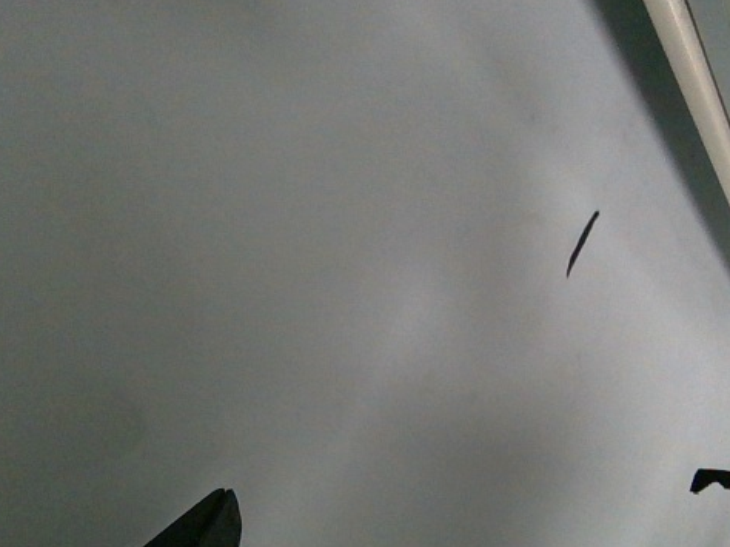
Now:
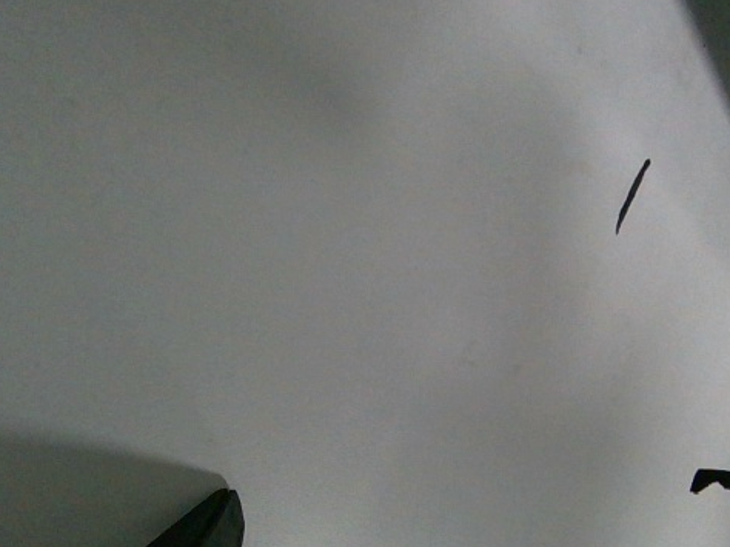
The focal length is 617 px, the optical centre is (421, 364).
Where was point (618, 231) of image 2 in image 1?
[569, 274]
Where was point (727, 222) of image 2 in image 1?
[674, 266]
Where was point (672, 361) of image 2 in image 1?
[622, 391]
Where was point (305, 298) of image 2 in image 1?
[286, 328]
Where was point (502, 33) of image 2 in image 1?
[464, 104]
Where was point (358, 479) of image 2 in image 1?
[328, 489]
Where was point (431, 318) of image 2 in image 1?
[397, 348]
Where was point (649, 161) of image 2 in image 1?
[598, 212]
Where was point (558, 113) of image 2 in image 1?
[513, 171]
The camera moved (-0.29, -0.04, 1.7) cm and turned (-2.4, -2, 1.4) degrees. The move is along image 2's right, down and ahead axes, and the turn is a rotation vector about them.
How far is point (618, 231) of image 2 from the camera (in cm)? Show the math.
Same point in image 1: (569, 274)
Lens distortion: small
Without the rotation = (569, 274) rotated by (2.4, 2, -1.4) degrees = (591, 243)
Disparity in x = 591 - 618 = -27 px
Pixels from centre = 591 - 421 = 170 px
Depth = (focal length · move right - pixels from centre · move ahead) / disparity = (617 · (-0.29) - 170 · 1.7) / (-27) = (-178.93 - 289) / (-27) = -467.93 / (-27) = 17.3 cm
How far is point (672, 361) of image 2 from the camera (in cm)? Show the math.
Same point in image 1: (622, 391)
Lens distortion: small
Without the rotation = (622, 391) rotated by (2.4, 2, -1.4) degrees = (646, 360)
Disparity in x = 646 - 672 = -26 px
Pixels from centre = 646 - 421 = 225 px
Depth = (focal length · move right - pixels from centre · move ahead) / disparity = (617 · (-0.29) - 225 · 1.7) / (-26) = (-178.93 - 382.5) / (-26) = -561.43 / (-26) = 21.6 cm
